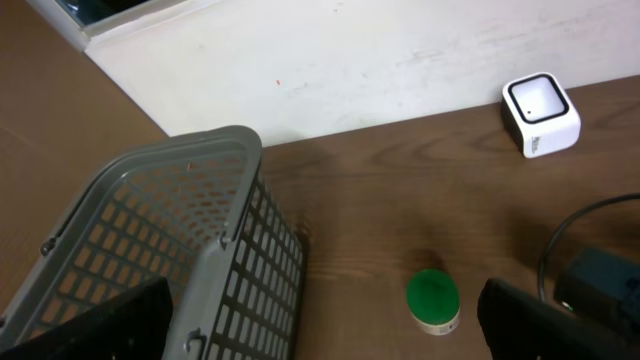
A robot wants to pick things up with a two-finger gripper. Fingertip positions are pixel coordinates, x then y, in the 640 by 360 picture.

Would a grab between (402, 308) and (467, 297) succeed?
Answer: Yes

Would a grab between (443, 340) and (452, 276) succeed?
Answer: Yes

